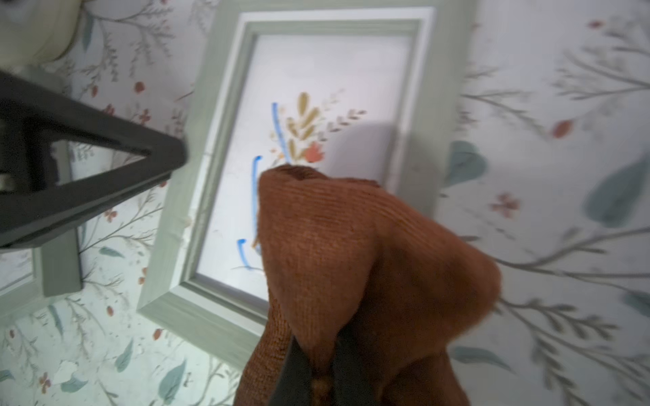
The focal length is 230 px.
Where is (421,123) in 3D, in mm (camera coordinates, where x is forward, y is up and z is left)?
(117, 36, -51)

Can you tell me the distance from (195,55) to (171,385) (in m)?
0.215

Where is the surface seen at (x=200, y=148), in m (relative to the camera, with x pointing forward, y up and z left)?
(0.155, 0.032, 0.083)

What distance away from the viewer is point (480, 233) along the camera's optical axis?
0.343ft

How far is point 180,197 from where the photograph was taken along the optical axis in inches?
6.09

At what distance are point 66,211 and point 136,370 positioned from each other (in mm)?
122

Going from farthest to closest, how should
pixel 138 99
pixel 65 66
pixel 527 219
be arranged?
1. pixel 65 66
2. pixel 138 99
3. pixel 527 219

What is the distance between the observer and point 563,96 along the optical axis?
0.328ft

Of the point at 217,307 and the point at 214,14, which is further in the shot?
the point at 214,14

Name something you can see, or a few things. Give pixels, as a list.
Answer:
- brown cloth (369, 263)

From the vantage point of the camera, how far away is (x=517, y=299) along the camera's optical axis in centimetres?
9.8

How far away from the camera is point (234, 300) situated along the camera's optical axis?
0.452ft

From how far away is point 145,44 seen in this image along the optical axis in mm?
189

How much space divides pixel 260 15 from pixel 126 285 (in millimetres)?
206

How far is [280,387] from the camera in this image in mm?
61

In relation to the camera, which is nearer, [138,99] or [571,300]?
[571,300]

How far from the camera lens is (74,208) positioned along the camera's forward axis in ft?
0.332
